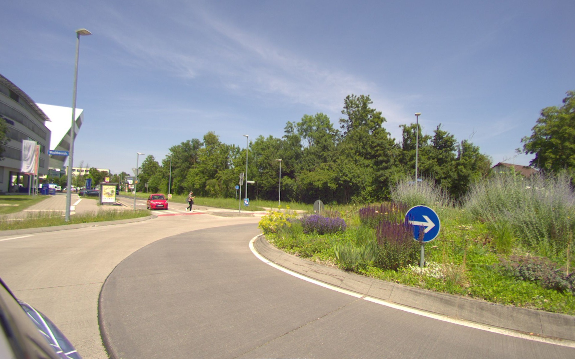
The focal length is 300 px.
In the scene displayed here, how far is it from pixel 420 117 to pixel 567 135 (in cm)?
2114

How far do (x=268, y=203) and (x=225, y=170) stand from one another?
25.9m

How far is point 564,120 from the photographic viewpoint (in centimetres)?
3362

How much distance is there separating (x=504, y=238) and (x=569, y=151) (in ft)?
142

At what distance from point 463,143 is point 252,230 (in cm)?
3051

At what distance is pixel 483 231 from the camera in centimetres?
698

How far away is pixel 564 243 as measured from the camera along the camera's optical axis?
5483 mm

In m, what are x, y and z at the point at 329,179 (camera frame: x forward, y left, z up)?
(36.91, -5.70, -0.08)

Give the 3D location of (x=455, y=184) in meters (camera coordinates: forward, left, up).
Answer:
(32.09, -18.55, -0.63)

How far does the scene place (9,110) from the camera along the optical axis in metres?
49.9

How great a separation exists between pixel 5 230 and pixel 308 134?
49635mm

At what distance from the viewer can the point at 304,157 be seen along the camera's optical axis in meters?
44.8

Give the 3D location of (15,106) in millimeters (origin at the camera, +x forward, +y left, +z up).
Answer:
(51877, 46397, 12101)

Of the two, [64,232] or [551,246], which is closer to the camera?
[551,246]

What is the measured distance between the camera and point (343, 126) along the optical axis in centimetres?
5394

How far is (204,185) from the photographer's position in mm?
69008

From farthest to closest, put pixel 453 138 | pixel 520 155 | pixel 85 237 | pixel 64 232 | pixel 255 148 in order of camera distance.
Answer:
pixel 255 148, pixel 520 155, pixel 453 138, pixel 64 232, pixel 85 237

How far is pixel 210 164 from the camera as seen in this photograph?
69226 mm

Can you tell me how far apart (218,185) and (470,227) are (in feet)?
209

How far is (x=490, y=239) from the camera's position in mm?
6158

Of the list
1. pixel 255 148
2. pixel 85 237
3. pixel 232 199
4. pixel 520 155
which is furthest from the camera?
pixel 232 199

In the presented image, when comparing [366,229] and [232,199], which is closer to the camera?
[366,229]

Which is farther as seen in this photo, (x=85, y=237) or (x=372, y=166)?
(x=372, y=166)
